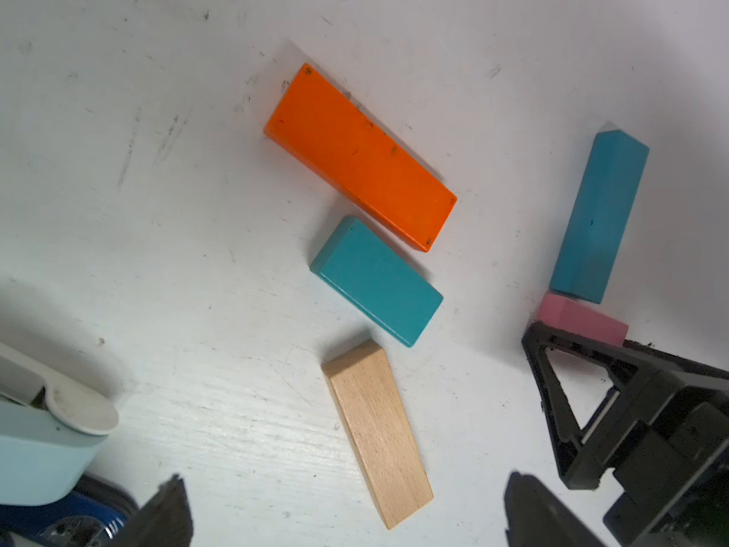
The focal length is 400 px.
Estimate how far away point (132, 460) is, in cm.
16.7
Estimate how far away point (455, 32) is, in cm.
19.0
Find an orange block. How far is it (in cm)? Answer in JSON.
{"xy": [316, 125], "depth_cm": 16.0}
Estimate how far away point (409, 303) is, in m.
0.189
